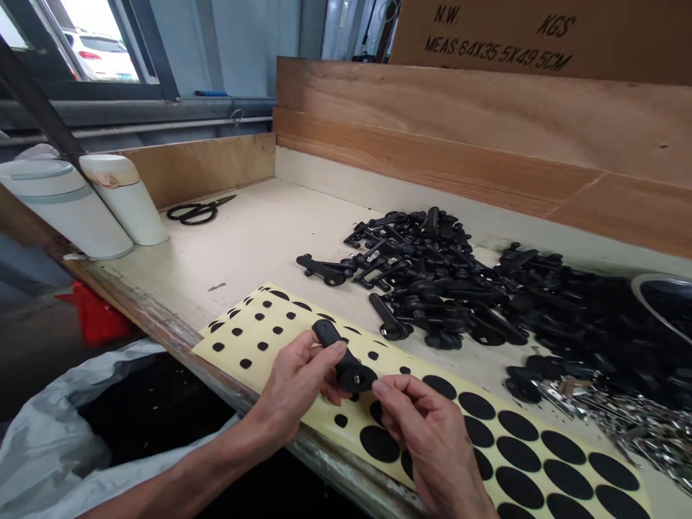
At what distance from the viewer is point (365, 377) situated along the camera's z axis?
232 mm

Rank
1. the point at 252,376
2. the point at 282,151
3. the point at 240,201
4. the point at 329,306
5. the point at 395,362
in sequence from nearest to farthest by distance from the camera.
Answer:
the point at 252,376 → the point at 395,362 → the point at 329,306 → the point at 240,201 → the point at 282,151

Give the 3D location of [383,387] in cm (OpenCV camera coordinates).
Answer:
(3.4, 16.0, 22.2)

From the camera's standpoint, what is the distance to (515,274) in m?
0.526

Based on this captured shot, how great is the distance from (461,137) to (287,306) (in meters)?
0.516

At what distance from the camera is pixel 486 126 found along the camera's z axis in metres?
0.440

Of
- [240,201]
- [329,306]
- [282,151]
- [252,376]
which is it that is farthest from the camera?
[282,151]

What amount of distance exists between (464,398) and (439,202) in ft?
1.599

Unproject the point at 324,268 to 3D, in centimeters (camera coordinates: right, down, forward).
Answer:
(-4.0, 2.1, 38.7)

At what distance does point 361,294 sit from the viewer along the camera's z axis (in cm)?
39.2

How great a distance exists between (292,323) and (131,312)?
0.733 feet

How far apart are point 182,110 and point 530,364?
902 millimetres

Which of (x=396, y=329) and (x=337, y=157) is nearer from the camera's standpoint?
(x=396, y=329)

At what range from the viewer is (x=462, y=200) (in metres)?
0.553

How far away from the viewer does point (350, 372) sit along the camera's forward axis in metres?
0.230

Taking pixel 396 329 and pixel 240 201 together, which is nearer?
pixel 396 329

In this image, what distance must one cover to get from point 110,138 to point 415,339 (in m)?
0.777

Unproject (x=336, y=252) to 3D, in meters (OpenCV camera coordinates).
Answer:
(-0.022, -0.020, 0.478)

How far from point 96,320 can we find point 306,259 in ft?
1.974

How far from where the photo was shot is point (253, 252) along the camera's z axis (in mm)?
421

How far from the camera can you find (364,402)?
258mm

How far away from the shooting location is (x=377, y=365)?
29.1cm

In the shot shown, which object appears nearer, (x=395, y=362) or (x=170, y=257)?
(x=395, y=362)
